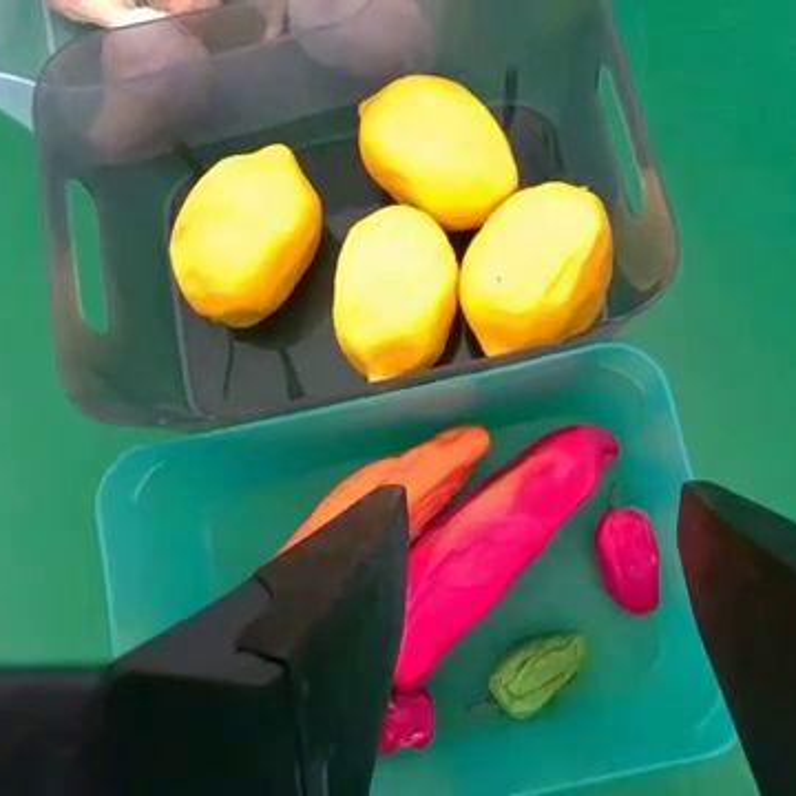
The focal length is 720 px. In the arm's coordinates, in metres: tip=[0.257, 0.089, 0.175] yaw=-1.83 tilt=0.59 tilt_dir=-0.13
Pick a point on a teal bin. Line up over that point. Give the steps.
Teal bin: pixel (186, 556)
Where the gripper would land: (533, 546)
Error right in the picture ≈ -0.134 m
Error up in the picture ≈ -0.005 m
Picture right, in the arm's axes = (cos(yaw), sin(yaw)) = (cos(-1.83), sin(-1.83)) = (-0.256, -0.967)
Picture up, in the arm's axes = (-sin(yaw), cos(yaw)) = (0.967, -0.256)
Move = error right · picture right + error up · picture up = -0.134 · (-0.256, -0.967) + (-0.005) · (0.967, -0.256) = (0.029, 0.131) m
Goal = tip + move = (0.257, 0.089) + (0.029, 0.131) = (0.286, 0.220) m
Distance to move = √(0.029² + 0.131²) = 0.134 m
Lined up before the move (within 0.02 m)? 0.134 ≥ 0.02, so no
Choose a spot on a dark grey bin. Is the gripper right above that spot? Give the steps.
Dark grey bin: pixel (120, 332)
Where the gripper would land: (533, 546)
Error right in the picture ≈ -0.155 m
Error up in the picture ≈ 0.078 m
Picture right, in the arm's axes = (cos(yaw), sin(yaw)) = (cos(-1.83), sin(-1.83)) = (-0.256, -0.967)
Picture up, in the arm's axes = (-sin(yaw), cos(yaw)) = (0.967, -0.256)
Move = error right · picture right + error up · picture up = -0.155 · (-0.256, -0.967) + 0.078 · (0.967, -0.256) = (0.115, 0.130) m
Goal = tip + move = (0.257, 0.089) + (0.115, 0.130) = (0.372, 0.219) m
Distance to move = √(0.115² + 0.130²) = 0.174 m
Lined up (within 0.02 m)? 0.174 ≥ 0.02, so no
